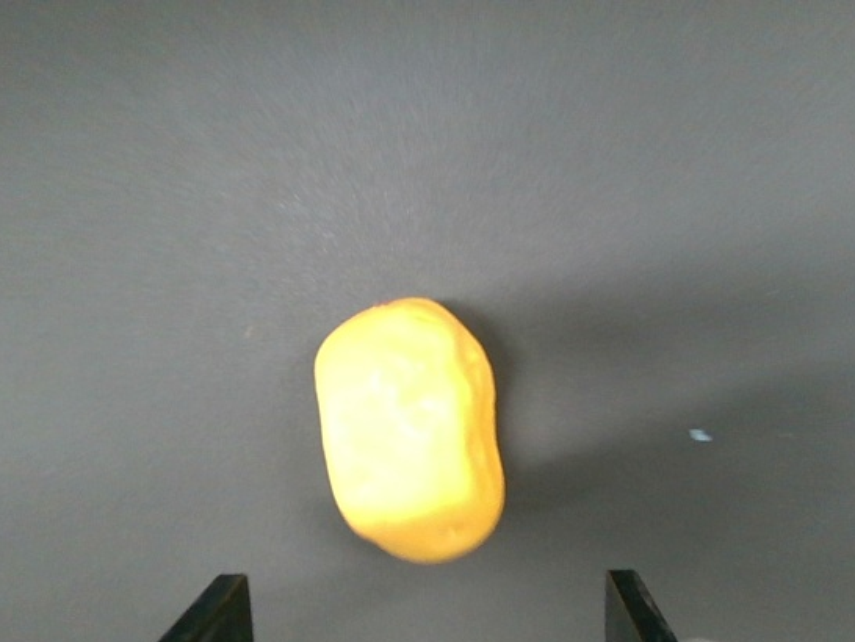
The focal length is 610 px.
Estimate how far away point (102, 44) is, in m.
0.22
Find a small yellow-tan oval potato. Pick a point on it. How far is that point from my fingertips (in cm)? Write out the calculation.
Where the fingertips would meet: pixel (430, 612), depth ≈ 16.4 cm
Small yellow-tan oval potato: pixel (403, 375), depth ≈ 19.1 cm
Forward = object depth - fingertip depth = 19.1 - 16.4 = 2.7 cm
Right of the fingertips ≈ -1.0 cm
Down from the fingertips ≈ -6.5 cm
Total distance = √(forward² + right² + down²) = √(2.7² + (-1.0)² + (-6.5)²) = 7.1 cm
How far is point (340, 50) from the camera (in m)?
0.21
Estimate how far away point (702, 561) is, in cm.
24.8
